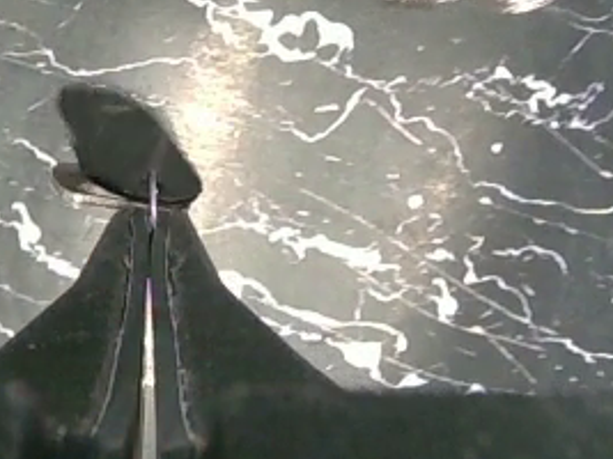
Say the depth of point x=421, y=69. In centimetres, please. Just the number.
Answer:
44.9
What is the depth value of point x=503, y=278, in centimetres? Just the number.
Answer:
48.1
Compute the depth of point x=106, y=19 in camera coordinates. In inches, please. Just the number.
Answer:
15.9
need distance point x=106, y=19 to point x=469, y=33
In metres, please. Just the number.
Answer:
0.178
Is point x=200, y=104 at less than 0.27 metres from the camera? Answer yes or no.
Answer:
no
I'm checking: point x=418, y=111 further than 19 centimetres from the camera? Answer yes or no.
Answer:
yes
